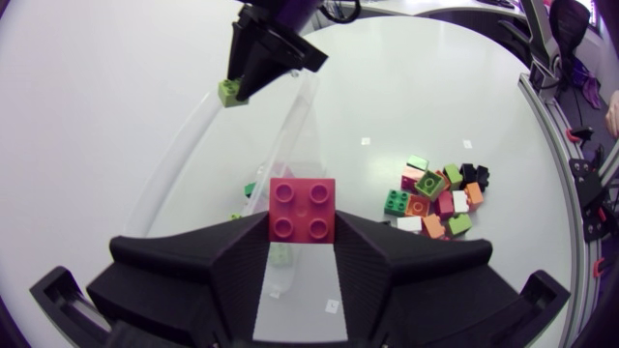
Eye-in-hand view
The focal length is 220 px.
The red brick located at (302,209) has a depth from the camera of 10.3 centimetres.
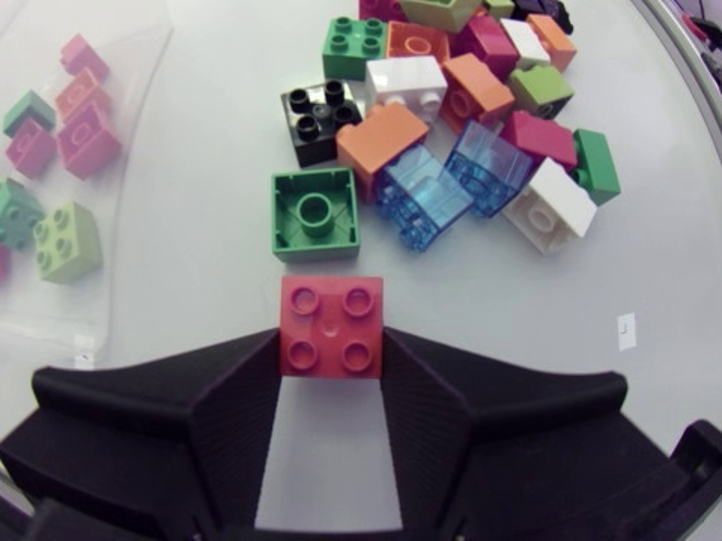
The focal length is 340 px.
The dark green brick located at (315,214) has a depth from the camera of 13.1 centimetres.
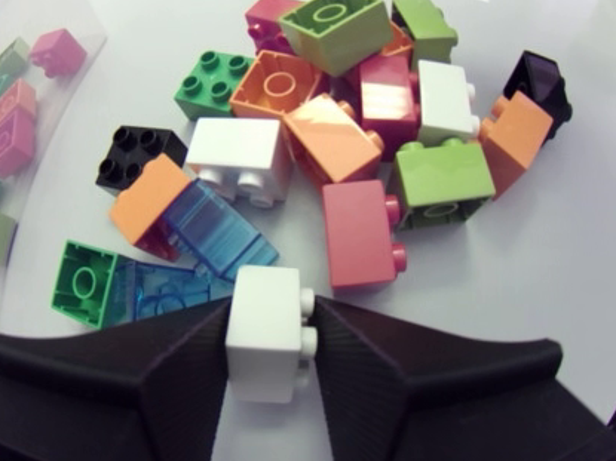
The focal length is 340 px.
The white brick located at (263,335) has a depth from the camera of 8.7 centimetres.
